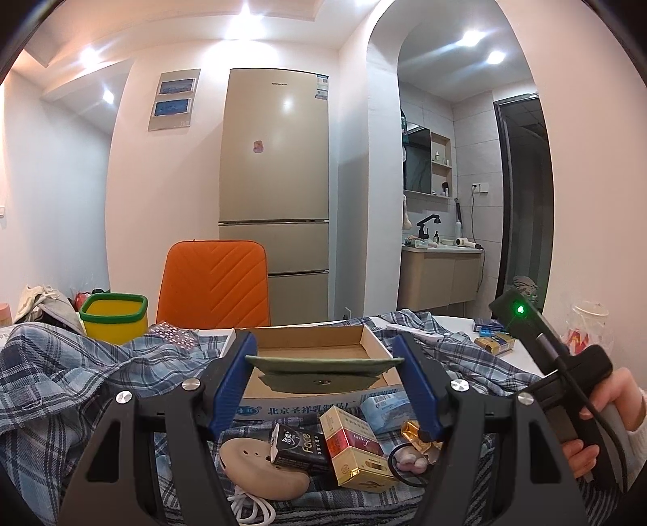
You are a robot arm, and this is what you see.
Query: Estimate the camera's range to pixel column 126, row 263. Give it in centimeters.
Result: around 131.9cm
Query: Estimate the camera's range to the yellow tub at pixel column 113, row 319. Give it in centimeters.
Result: around 29.6cm
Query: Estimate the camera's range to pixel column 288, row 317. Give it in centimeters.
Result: around 121.0cm
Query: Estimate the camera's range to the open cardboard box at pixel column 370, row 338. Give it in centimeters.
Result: around 41.5cm
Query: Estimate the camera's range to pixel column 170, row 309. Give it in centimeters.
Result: around 66.3cm
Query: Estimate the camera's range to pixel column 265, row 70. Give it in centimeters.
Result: around 93.1cm
